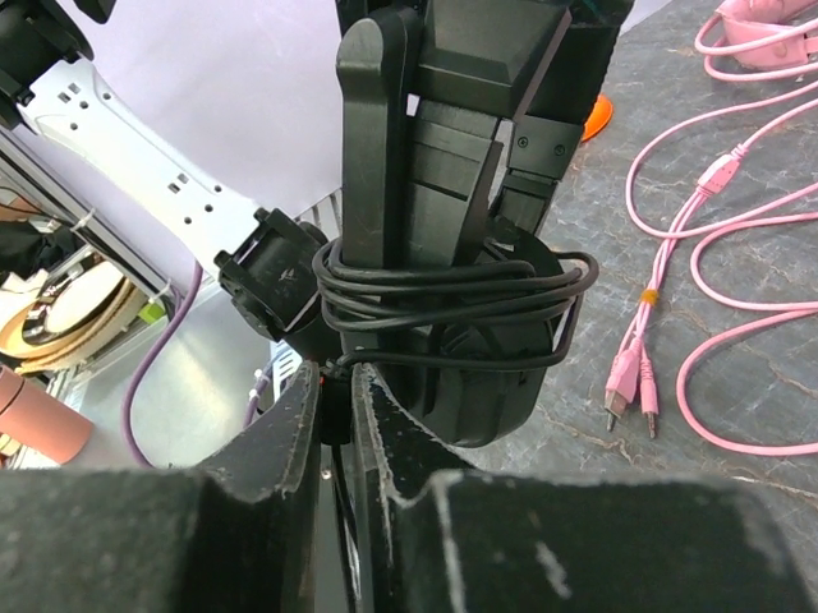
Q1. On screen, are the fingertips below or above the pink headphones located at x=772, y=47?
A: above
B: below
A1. B: below

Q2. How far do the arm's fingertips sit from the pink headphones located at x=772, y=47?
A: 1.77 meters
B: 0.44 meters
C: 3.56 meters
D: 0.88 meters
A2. B: 0.44 meters

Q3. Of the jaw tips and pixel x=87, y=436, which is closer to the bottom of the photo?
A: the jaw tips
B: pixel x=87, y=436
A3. B: pixel x=87, y=436

